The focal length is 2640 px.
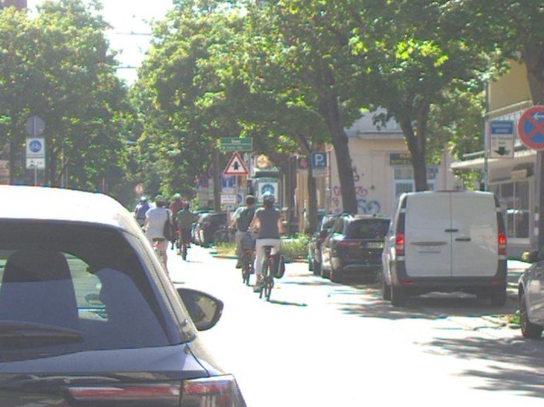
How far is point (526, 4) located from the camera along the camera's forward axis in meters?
35.2

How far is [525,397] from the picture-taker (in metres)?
22.7

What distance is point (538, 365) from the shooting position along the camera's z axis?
1087 inches

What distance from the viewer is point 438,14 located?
117ft

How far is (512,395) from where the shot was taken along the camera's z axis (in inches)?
897
